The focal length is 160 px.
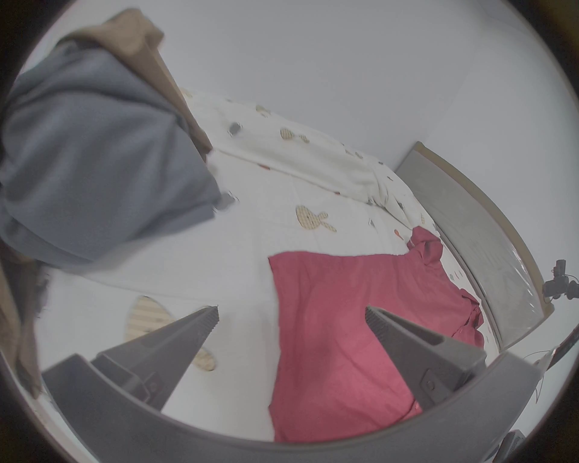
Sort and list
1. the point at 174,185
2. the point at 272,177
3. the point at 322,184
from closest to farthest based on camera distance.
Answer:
the point at 174,185 < the point at 272,177 < the point at 322,184

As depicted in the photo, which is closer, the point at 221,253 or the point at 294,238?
the point at 221,253

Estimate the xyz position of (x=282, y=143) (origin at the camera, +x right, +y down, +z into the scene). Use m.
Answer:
(-0.019, -0.231, 0.371)

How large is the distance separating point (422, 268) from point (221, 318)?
0.39 metres

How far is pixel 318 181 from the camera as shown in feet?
1.32

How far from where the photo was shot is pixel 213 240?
0.17 metres

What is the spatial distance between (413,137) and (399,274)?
1.30 meters

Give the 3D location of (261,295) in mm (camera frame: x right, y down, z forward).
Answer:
(-28, 64, 153)

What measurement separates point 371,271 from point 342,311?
10.0 centimetres

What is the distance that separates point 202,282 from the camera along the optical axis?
13.6 cm

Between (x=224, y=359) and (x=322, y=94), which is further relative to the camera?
(x=322, y=94)

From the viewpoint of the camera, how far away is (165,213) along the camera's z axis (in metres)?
0.14

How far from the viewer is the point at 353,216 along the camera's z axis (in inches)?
14.24

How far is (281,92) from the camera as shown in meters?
0.59

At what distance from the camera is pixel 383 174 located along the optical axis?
77.5cm

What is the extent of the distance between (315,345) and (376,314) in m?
0.08

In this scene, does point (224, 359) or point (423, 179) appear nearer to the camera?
point (224, 359)

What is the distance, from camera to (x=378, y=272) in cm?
23.4

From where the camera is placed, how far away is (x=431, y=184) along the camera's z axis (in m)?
0.83

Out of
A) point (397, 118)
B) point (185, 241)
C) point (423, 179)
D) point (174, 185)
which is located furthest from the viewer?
point (423, 179)

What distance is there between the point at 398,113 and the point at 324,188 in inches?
38.76

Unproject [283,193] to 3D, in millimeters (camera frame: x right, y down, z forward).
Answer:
(-12, -77, 304)

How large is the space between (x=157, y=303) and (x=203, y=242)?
0.265 ft
